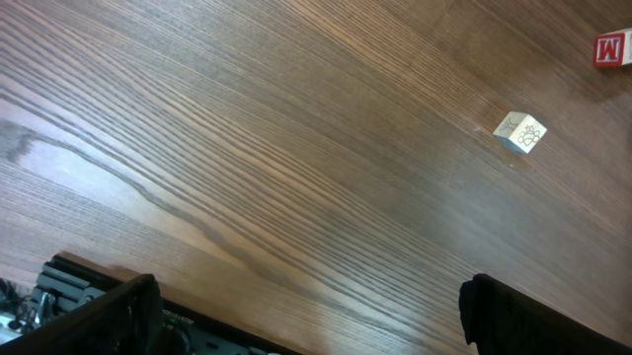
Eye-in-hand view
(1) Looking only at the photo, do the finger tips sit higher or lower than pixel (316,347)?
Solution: Higher.
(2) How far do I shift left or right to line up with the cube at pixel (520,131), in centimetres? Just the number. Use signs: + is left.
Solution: -20.8
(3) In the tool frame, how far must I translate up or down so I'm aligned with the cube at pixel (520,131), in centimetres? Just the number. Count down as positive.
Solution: 2.7
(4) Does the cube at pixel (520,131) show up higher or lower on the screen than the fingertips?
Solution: Higher.
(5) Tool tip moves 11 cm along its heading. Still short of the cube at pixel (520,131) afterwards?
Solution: Yes.
